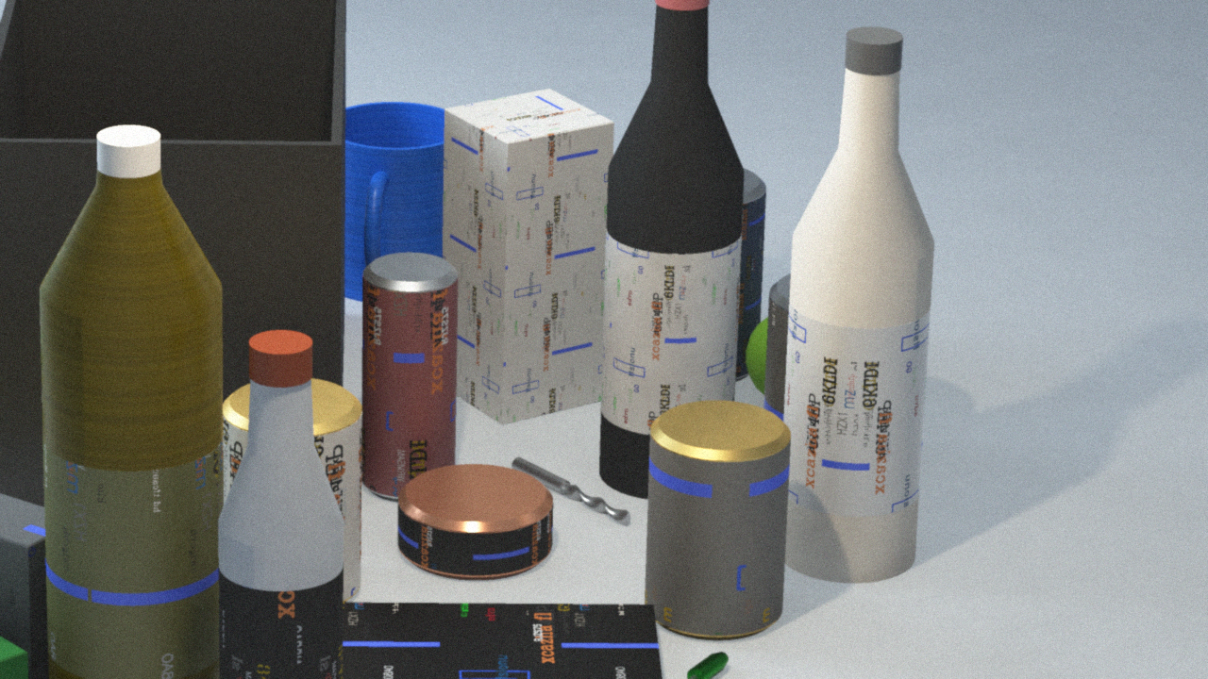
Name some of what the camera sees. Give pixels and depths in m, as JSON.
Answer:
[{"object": "can", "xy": [408, 370], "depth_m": 2.366}]

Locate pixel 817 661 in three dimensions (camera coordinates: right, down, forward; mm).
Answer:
(112, 169, 2232)

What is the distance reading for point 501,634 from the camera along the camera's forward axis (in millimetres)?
2217

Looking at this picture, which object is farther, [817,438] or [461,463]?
[461,463]

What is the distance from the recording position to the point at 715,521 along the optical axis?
222.0cm

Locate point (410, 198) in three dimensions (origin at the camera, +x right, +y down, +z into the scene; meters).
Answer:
(-0.121, -0.088, 2.652)

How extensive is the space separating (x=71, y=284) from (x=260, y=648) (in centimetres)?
19.6

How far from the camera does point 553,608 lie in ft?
7.371

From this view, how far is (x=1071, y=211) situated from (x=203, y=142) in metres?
0.778

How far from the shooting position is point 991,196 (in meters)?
2.888

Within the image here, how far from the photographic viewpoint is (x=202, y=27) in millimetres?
2579

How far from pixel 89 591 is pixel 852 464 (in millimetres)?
443

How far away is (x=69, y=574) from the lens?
6.848 feet

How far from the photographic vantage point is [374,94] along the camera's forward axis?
3.047m

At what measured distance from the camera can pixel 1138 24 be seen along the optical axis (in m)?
3.248

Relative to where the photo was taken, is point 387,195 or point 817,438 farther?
point 387,195

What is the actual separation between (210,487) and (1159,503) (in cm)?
61.5

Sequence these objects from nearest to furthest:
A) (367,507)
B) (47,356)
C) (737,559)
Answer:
(47,356) < (737,559) < (367,507)
